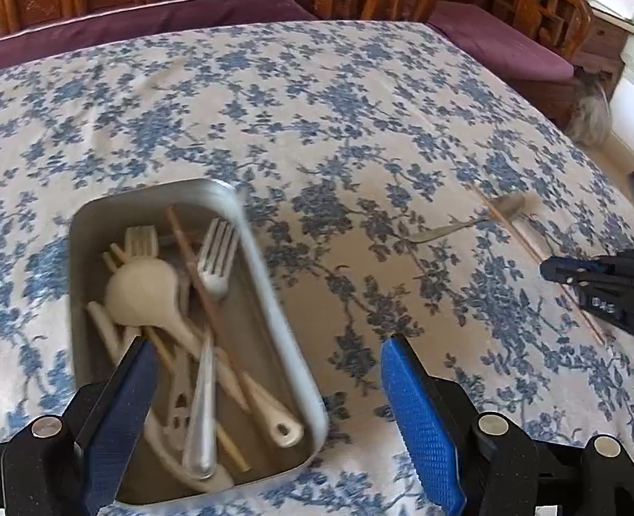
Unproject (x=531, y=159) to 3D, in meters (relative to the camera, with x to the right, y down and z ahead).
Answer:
(0.275, -0.120, 0.476)

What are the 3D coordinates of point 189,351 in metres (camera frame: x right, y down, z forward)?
(-0.079, 0.060, 0.253)

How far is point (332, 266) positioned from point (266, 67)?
0.34 metres

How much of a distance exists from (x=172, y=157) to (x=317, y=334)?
0.744 feet

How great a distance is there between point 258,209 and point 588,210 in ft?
1.27

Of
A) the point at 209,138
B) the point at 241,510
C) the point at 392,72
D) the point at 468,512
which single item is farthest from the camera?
the point at 392,72

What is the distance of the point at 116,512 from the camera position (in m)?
0.19

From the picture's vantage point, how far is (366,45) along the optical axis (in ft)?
2.06

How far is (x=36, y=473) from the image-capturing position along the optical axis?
0.06m

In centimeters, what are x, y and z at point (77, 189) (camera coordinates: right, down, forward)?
(-22.3, -6.2, 34.5)

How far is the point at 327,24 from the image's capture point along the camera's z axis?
0.67 metres

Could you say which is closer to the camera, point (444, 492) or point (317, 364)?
point (444, 492)

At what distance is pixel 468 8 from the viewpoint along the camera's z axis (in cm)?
126.9

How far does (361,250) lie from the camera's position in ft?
1.12

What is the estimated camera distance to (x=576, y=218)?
1.358ft

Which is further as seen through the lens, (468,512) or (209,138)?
(209,138)

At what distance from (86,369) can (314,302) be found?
16.4 cm

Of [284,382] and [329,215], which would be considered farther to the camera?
[329,215]

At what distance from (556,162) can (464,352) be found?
1.118ft

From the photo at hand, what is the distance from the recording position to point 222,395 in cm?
25.0

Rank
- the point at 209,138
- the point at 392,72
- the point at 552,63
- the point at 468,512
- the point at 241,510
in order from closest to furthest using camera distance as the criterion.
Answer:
the point at 468,512 → the point at 241,510 → the point at 209,138 → the point at 392,72 → the point at 552,63

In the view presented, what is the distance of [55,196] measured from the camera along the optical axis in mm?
336

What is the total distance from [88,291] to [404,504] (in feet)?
0.82
